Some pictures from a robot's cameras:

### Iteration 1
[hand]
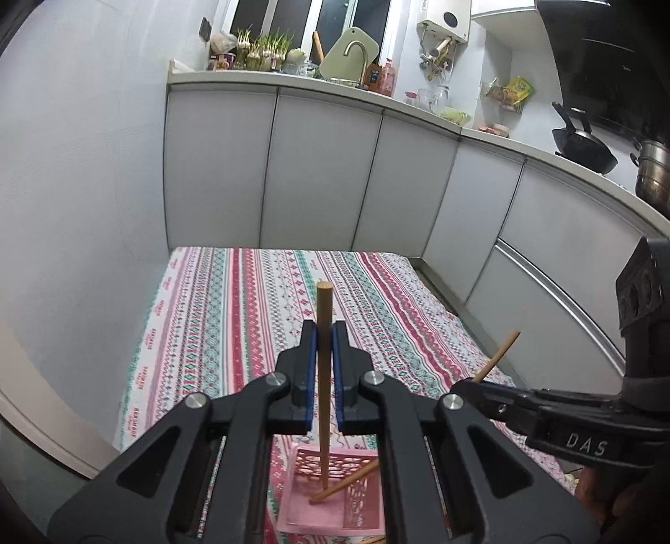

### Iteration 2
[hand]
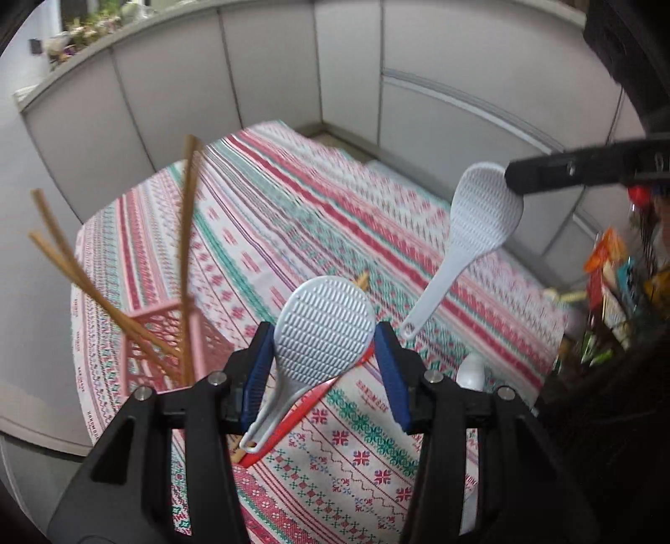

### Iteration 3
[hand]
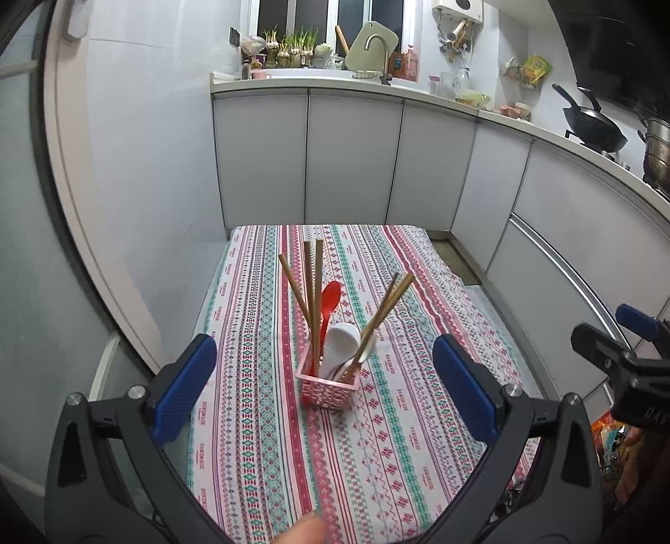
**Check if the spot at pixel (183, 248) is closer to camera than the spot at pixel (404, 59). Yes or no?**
yes

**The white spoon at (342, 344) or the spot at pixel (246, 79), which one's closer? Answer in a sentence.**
The white spoon at (342, 344) is the nearer one.

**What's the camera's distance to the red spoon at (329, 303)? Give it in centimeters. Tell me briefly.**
Maybe 30 centimeters.

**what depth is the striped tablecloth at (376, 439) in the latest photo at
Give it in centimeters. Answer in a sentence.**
The camera is 29 centimeters from the striped tablecloth at (376, 439) in the latest photo.

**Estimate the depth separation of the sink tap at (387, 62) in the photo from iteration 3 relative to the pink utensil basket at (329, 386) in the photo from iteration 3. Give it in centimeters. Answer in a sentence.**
My estimate is 69 centimeters.

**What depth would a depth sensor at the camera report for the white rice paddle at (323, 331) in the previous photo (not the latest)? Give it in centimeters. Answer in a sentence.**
It's about 11 centimeters away.

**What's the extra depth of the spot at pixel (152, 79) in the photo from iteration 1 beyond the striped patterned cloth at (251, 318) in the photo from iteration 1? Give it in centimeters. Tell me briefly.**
Approximately 6 centimeters.

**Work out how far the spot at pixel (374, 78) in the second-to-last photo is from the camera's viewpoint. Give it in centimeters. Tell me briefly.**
Roughly 68 centimeters from the viewpoint.

